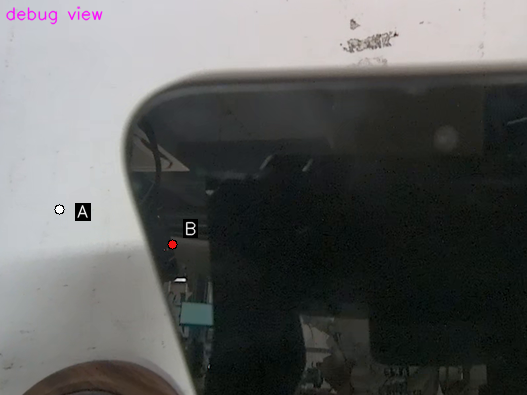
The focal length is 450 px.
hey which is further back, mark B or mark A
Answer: mark A
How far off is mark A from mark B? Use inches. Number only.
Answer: 8.4
